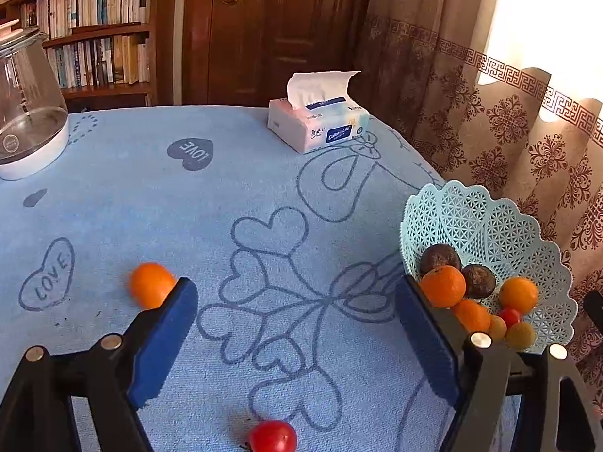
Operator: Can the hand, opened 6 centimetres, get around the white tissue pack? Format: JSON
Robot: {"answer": false}
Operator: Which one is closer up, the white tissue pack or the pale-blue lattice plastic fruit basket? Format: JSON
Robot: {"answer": "pale-blue lattice plastic fruit basket"}
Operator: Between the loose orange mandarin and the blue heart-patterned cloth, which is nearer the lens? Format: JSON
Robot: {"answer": "loose orange mandarin"}
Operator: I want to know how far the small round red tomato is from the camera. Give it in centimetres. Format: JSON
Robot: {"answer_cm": 12.6}
